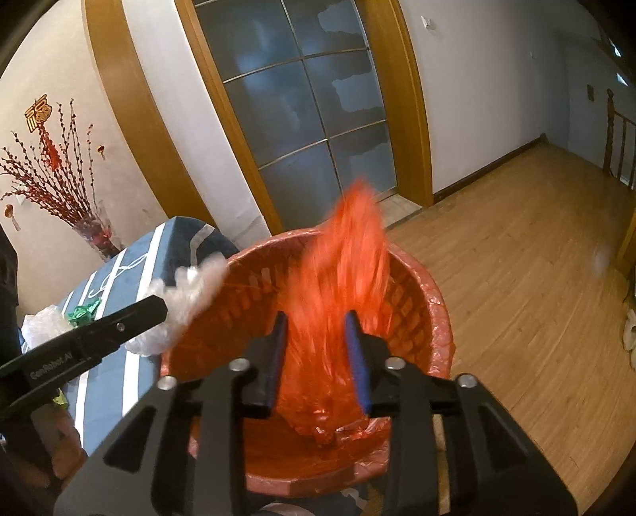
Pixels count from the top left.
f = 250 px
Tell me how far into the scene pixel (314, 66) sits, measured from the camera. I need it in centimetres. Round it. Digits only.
101
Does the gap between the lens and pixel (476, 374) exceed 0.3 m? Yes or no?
yes
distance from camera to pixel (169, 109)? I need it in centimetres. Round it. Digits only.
65
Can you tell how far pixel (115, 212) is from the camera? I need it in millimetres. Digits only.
730
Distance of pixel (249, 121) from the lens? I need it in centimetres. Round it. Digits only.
106
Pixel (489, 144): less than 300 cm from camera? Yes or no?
yes
